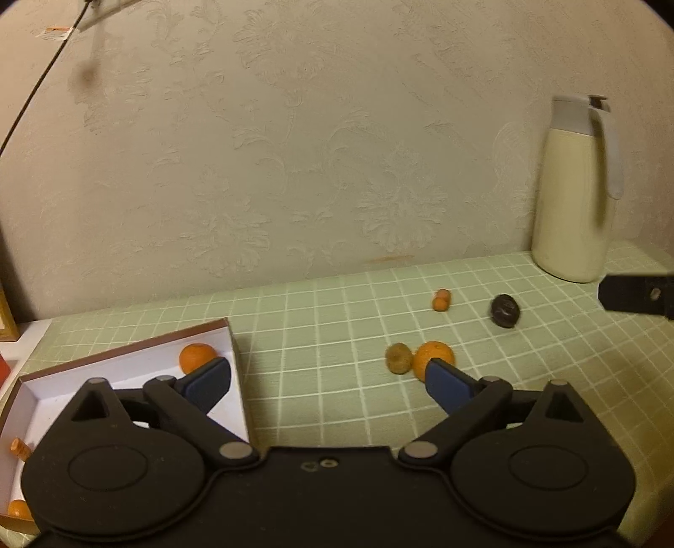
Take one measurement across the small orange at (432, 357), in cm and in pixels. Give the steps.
Actual size ≈ 3.9 cm
Endpoints: (412, 368), (451, 348)
Apparent size = √((451 - 412)² + (368 - 348)²) = 44 px
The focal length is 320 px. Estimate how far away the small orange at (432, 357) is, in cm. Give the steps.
Distance from the camera = focal length × actual size / apparent size = 320 × 3.9 / 44 = 28.4 cm
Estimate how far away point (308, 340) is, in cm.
34.5
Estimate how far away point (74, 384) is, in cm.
27.8
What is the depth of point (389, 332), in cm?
34.0
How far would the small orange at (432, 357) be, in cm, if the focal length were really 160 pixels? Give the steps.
Distance from the camera = focal length × actual size / apparent size = 160 × 3.9 / 44 = 14.2 cm
